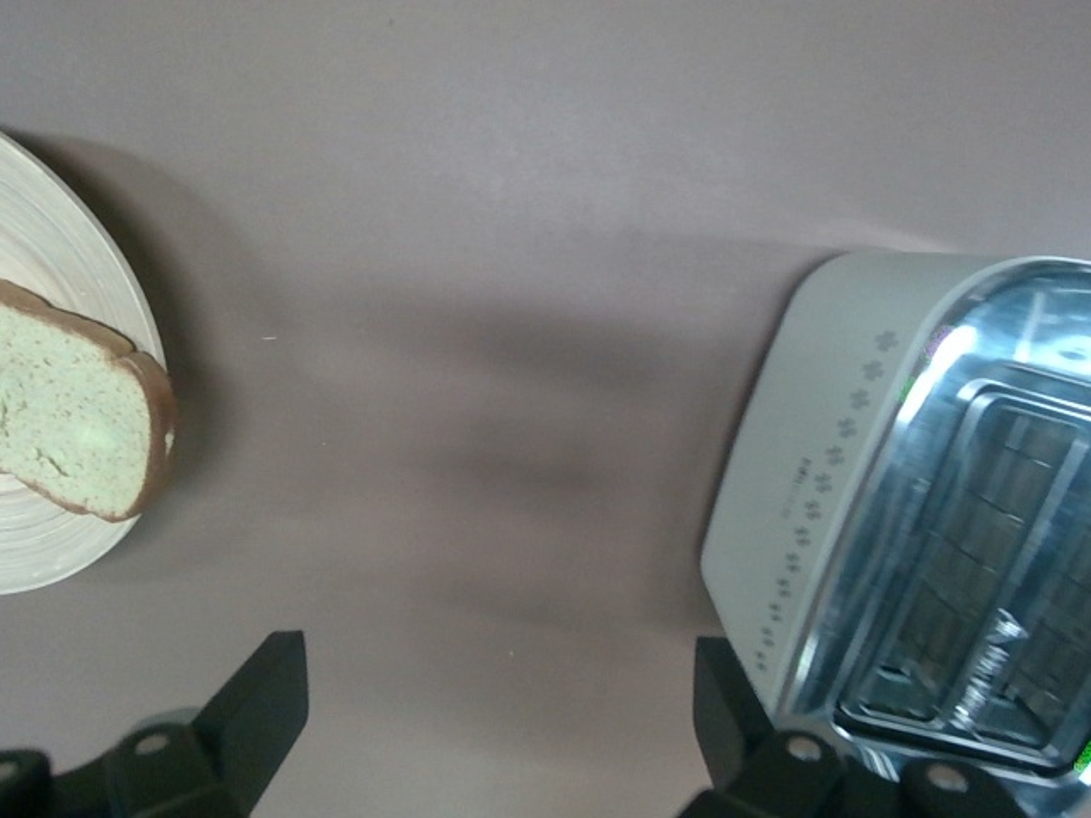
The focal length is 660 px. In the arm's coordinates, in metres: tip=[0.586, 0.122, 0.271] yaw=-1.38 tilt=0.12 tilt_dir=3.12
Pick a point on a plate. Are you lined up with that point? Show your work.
Plate: pixel (58, 254)
Spot straight below the gripper: (539, 407)
Error right in the picture ~ -0.284 m
Error up in the picture ~ 0.101 m
Picture right, in the arm's axes = (cos(yaw), sin(yaw)) = (cos(-1.38), sin(-1.38)) = (0.190, -0.982)
Picture up, in the arm's axes = (-sin(yaw), cos(yaw)) = (0.982, 0.190)
Move = error right * picture right + error up * picture up = -0.284 * (0.190, -0.982) + 0.101 * (0.982, 0.190) = (0.045, 0.298) m
Goal = tip + move = (0.586, 0.122) + (0.045, 0.298) = (0.631, 0.420) m
Distance to move = sqrt(0.045**2 + 0.298**2) = 0.301 m
Lined up (within 0.02 m)? 0.301 >= 0.02, so no
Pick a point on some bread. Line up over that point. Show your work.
Bread: pixel (86, 399)
Spot straight below the gripper: (539, 407)
Error right in the picture ~ -0.270 m
Error up in the picture ~ 0.016 m
Picture right, in the arm's axes = (cos(yaw), sin(yaw)) = (cos(-1.38), sin(-1.38)) = (0.190, -0.982)
Picture up, in the arm's axes = (-sin(yaw), cos(yaw)) = (0.982, 0.190)
Move = error right * picture right + error up * picture up = -0.270 * (0.190, -0.982) + 0.016 * (0.982, 0.190) = (-0.036, 0.268) m
Goal = tip + move = (0.586, 0.122) + (-0.036, 0.268) = (0.550, 0.390) m
Distance to move = sqrt((-0.036)**2 + 0.268**2) = 0.270 m
Already lined up (within 0.02 m)? 0.270 >= 0.02, so no
